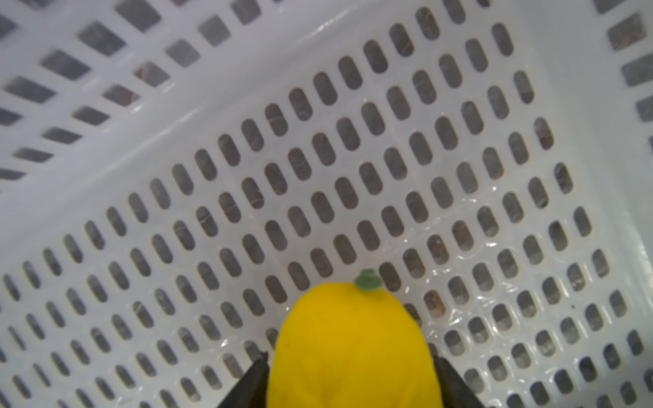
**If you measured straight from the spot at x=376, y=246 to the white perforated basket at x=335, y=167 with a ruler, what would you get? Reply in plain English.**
About 3.1 cm apart.

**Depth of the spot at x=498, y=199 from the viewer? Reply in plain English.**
Roughly 9.6 cm from the viewpoint.

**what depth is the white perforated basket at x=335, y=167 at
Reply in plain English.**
Its depth is about 9.9 cm.

